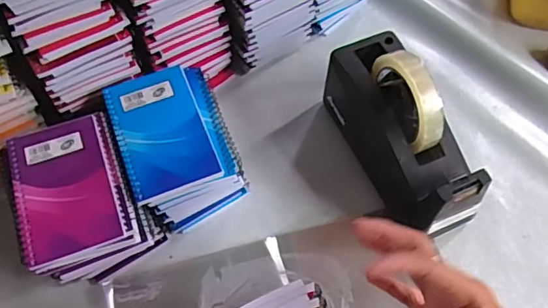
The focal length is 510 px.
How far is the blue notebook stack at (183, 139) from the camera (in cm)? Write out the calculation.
Edges: (150, 73), (201, 221)
True size ≈ 16.1 cm
Apparent size = √((201 − 150)² + (221 − 73)²) = 157 px
Depth = focal length × true size ÷ apparent size = 510 × 16.1 ÷ 157 = 52.3 cm
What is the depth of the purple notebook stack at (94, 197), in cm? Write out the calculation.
Edges: (29, 133), (107, 283)
True size ≈ 16.4 cm
Apparent size = √((107 − 29)² + (283 − 133)²) = 169 px
Depth = focal length × true size ÷ apparent size = 510 × 16.4 ÷ 169 = 49.5 cm
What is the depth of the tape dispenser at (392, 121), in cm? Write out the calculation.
Edges: (347, 44), (456, 225)
True size ≈ 21.2 cm
Apparent size = √((456 − 347)² + (225 − 44)²) = 211 px
Depth = focal length × true size ÷ apparent size = 510 × 21.2 ÷ 211 = 51.2 cm
